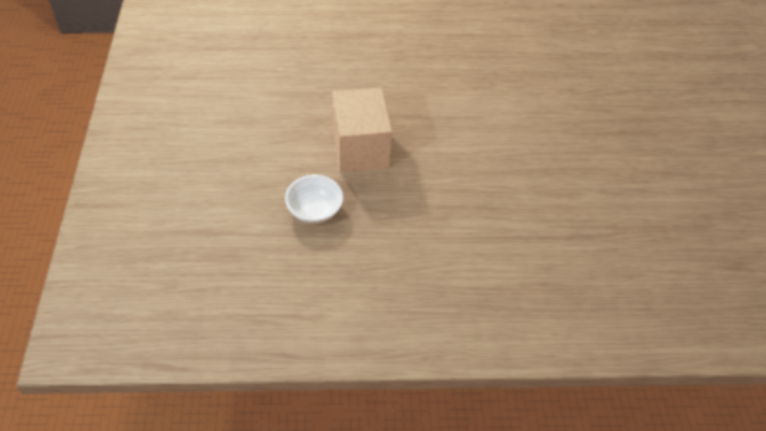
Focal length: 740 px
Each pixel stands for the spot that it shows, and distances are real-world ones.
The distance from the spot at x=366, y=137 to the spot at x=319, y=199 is 13 cm.
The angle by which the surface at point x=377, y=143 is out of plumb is 0°.
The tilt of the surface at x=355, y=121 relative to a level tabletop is 0°.
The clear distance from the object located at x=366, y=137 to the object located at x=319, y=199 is 4 cm.
